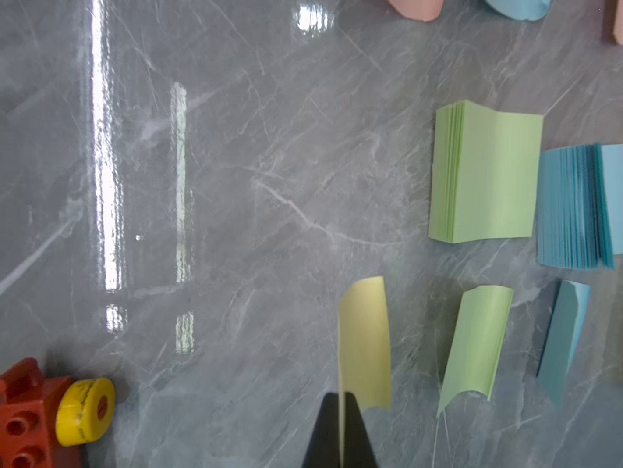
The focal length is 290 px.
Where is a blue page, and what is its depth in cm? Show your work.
Location: (574, 292)
Opposite edges: (547, 394), (577, 282)
Apparent size = √((577 - 547)² + (394 - 282)²) = 116 px
True size ≈ 8.4 cm
Depth = focal length × true size / apparent size = 290 × 8.4 / 116 = 21.0 cm
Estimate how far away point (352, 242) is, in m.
0.187
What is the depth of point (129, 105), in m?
0.150
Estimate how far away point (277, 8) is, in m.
0.161
